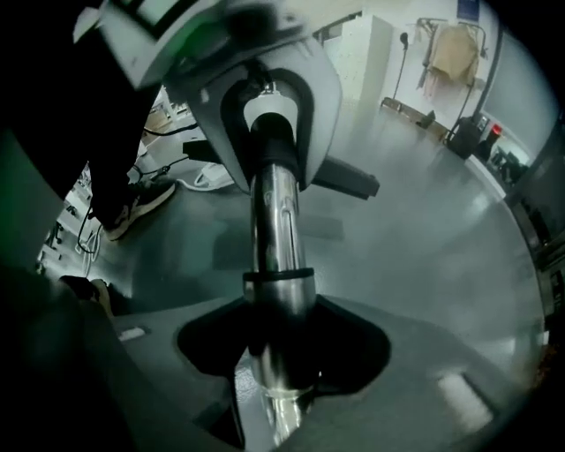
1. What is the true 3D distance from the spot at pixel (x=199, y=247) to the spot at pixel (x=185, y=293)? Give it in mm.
approx. 93 millimeters
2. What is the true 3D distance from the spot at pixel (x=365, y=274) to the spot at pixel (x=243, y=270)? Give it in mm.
approx. 212 millimeters
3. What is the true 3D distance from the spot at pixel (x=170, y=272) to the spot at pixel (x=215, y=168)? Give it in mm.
approx. 294 millimeters
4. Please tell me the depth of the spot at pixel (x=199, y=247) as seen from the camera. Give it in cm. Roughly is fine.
approx. 25 centimeters
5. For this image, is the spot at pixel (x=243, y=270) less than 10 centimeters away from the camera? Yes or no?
no
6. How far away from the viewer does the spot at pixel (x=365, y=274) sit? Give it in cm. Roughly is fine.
approx. 20 centimeters
